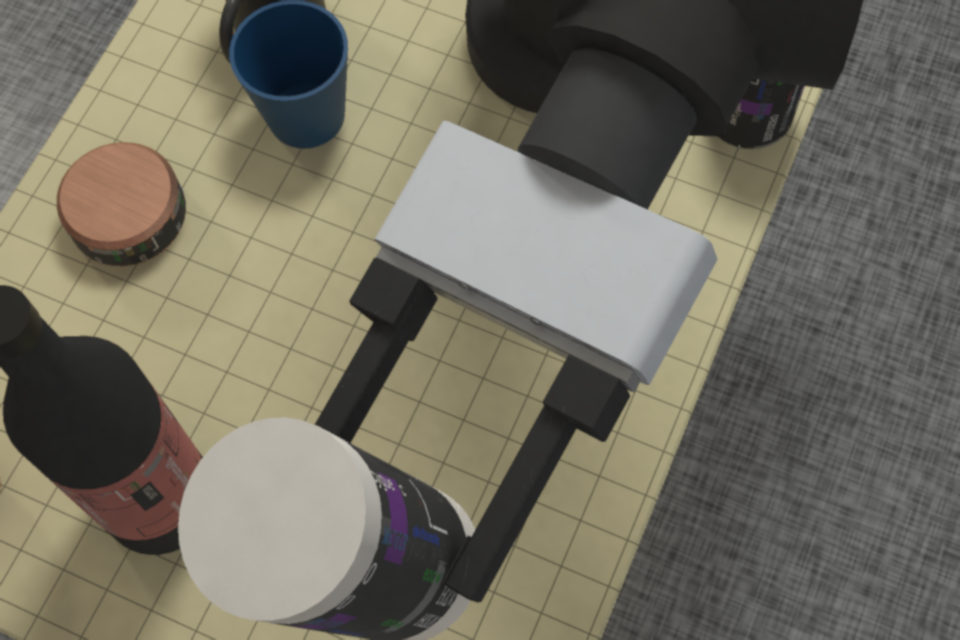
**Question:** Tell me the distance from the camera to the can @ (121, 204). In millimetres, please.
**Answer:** Estimated at 941 mm.

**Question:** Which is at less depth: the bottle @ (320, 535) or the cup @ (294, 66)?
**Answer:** I'd say the bottle.

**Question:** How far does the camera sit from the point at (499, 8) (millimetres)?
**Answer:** It's 997 mm away.

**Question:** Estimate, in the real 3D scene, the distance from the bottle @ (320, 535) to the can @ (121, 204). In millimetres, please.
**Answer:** I get 557 mm.

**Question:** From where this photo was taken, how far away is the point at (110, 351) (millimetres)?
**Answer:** Roughly 715 mm.

